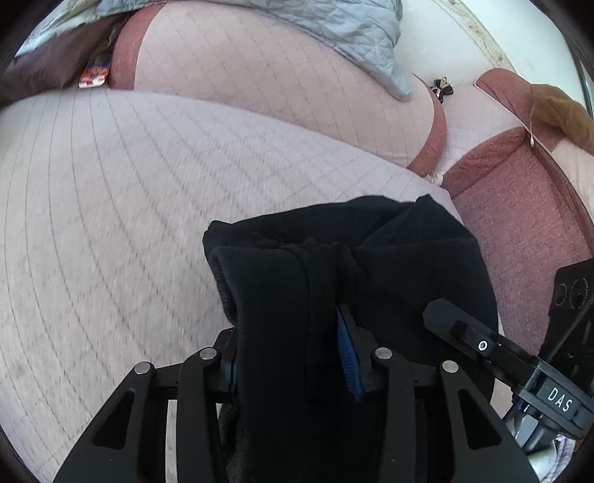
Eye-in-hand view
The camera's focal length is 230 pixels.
**Question:** How far does the camera sit from the quilted sofa seat @ 111,208? Use a full sentence.
**Answer:** The quilted sofa seat @ 111,208 lies at roughly 15.3 cm from the camera.

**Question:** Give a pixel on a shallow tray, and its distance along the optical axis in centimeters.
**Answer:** I don't see the shallow tray anywhere in the frame.

